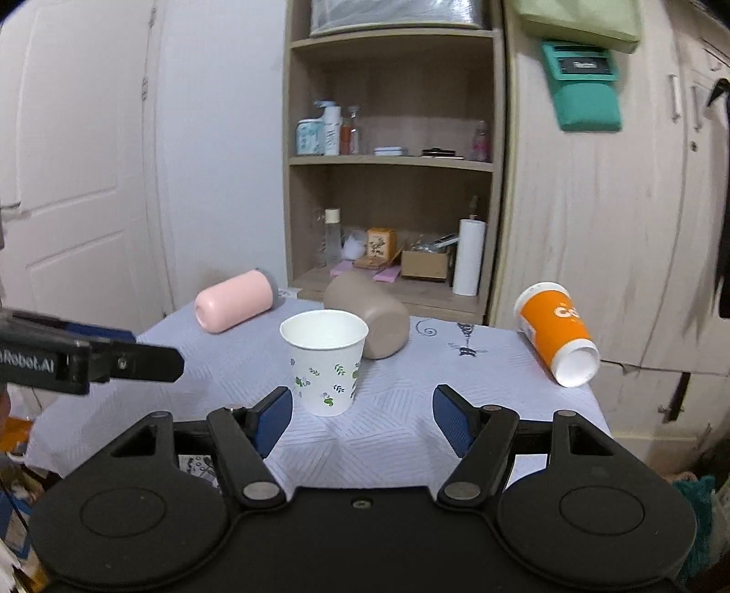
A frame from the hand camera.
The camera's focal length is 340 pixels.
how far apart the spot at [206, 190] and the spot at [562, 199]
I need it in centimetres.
123.7cm
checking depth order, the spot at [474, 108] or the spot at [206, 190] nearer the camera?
The spot at [474, 108]
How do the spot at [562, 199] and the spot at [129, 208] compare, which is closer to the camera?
The spot at [562, 199]
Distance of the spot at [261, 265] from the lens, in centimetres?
125.9cm
